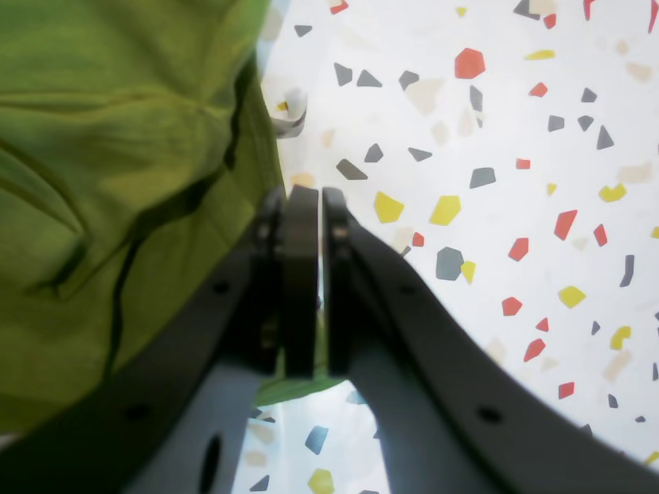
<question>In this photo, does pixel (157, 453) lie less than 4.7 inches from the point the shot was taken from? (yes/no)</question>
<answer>yes</answer>
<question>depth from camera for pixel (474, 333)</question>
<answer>7.6 inches</answer>
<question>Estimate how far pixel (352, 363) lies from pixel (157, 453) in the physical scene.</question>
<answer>2.1 inches</answer>
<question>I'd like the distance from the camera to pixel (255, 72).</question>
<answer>5.9 inches</answer>
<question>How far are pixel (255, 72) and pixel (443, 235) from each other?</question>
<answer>3.9 inches</answer>
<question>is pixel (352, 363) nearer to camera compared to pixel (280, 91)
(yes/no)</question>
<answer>yes</answer>
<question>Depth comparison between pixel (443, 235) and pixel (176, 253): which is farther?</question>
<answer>pixel (443, 235)</answer>
